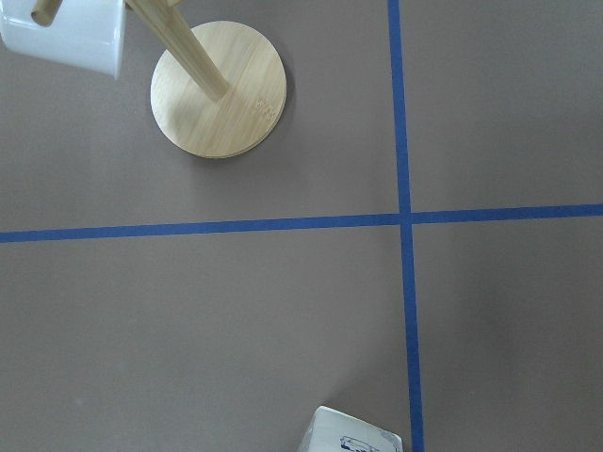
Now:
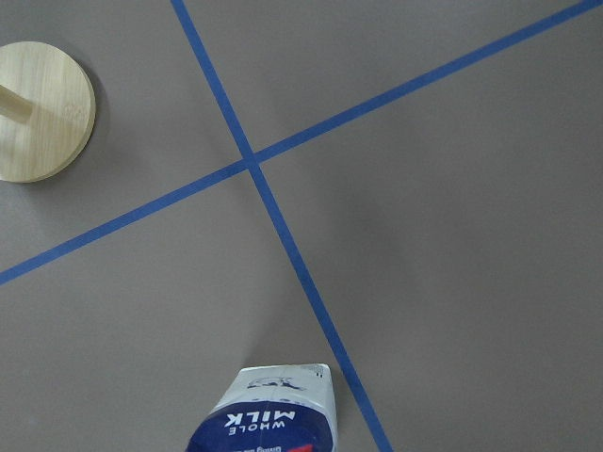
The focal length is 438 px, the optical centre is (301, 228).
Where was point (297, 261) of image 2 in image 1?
[411, 330]
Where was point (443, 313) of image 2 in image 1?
[531, 439]
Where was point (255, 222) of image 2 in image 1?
[387, 278]
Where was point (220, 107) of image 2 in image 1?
[396, 156]
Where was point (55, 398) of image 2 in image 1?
[148, 355]
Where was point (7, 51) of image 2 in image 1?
[223, 27]
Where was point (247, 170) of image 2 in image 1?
[398, 226]
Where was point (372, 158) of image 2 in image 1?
[524, 265]
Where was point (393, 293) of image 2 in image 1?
[491, 400]
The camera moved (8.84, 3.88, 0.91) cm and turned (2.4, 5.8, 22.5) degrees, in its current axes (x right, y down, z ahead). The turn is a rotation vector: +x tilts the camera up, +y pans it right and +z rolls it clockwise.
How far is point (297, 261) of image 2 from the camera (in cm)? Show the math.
Match in image 1: (411, 330)
Lens distortion: small
With the camera's turn undone = (411, 330) rotated by (-2.4, -5.8, -22.5) degrees = (400, 306)
Shift in x = 400 - 297 = 103 px
Pixels from centre = 400 - 301 = 99 px
Depth = (focal length * move right - pixels from centre * move ahead) / shift = (438 * 8.84 - 99 * 0.91) / 103 = (3871.92 - 90.09) / 103 = 3781.83 / 103 = 36.7 cm
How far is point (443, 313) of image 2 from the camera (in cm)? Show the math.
Match in image 1: (531, 439)
Lens distortion: small
With the camera's turn undone = (531, 439) rotated by (-2.4, -5.8, -22.5) degrees = (544, 357)
Shift in x = 544 - 443 = 101 px
Pixels from centre = 544 - 301 = 243 px
Depth = (focal length * move right - pixels from centre * move ahead) / shift = (438 * 8.84 - 243 * 0.91) / 101 = (3871.92 - 221.13) / 101 = 3650.79 / 101 = 36.1 cm
